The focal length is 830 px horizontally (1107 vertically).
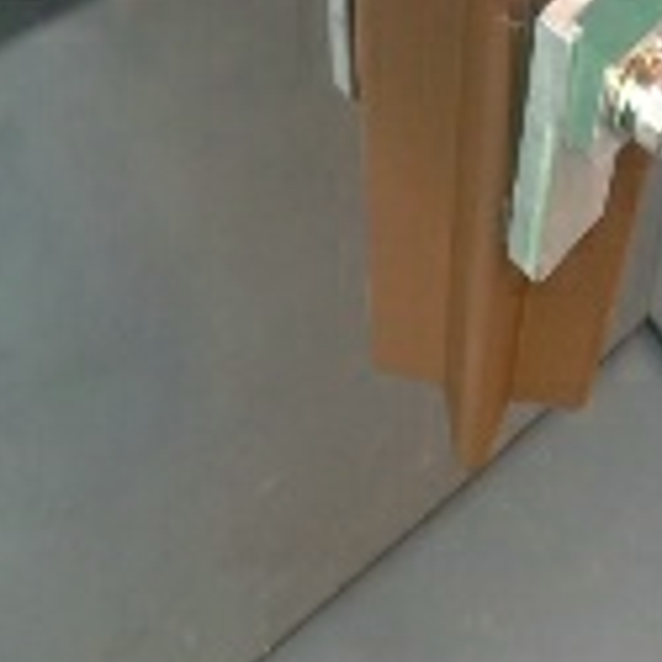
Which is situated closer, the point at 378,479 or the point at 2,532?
the point at 2,532

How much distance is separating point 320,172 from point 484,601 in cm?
16.2

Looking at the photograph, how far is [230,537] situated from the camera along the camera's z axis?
347 mm

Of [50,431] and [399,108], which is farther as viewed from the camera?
[50,431]

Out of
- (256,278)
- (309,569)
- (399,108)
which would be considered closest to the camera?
(399,108)

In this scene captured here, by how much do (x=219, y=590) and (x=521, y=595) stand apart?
0.135 metres

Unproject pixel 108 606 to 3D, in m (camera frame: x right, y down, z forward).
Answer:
(-0.085, 0.080, 0.332)

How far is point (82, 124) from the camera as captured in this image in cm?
30.6

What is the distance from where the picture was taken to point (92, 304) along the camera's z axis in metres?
0.316

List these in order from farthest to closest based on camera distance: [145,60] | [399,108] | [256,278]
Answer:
[256,278], [145,60], [399,108]

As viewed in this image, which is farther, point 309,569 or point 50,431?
point 309,569

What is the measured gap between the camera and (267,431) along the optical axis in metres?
0.348

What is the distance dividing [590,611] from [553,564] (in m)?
0.023

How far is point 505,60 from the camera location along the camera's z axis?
0.384 ft

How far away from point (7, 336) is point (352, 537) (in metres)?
0.154

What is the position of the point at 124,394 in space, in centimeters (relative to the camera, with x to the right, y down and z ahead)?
(-7.8, 1.8, 32.4)

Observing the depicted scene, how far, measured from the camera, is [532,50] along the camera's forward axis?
11.5cm

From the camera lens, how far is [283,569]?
35.9 cm

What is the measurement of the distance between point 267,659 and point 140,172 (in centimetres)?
16.6

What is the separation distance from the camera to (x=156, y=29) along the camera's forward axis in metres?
0.311

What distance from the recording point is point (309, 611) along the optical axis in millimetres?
366

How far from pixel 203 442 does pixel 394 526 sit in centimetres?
9.4

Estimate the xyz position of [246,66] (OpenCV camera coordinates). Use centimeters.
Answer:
(-3.2, -7.8, 32.6)
